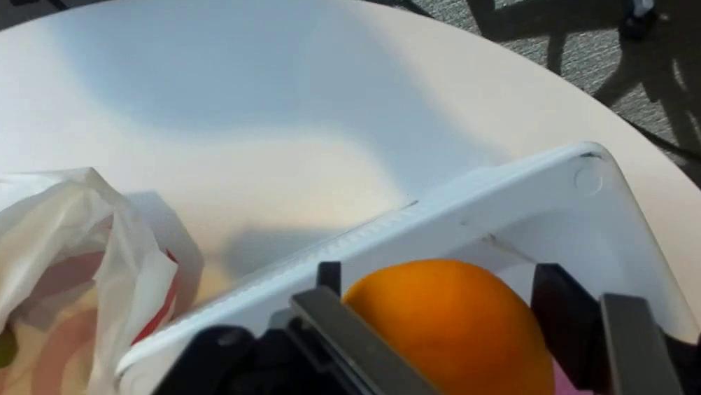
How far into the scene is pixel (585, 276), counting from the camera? roughly 26 centimeters
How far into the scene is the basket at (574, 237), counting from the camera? roughly 26 centimeters
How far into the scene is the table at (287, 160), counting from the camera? roughly 41 centimeters
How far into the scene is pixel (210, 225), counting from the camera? roughly 41 centimeters
